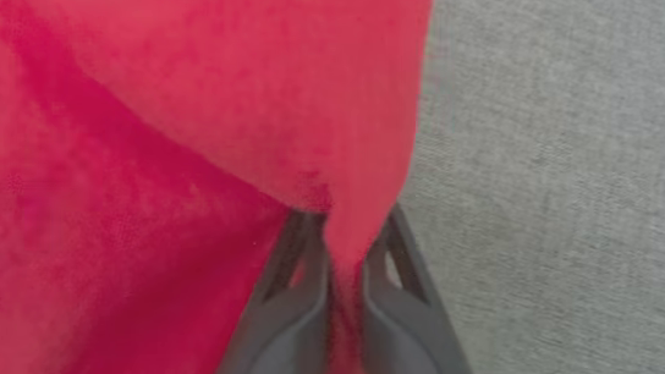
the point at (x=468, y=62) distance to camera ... 193 millimetres
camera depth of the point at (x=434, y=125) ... 186 millimetres
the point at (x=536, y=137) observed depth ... 191 millimetres
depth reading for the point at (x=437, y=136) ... 186 millimetres
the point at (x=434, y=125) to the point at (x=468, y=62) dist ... 25 millimetres
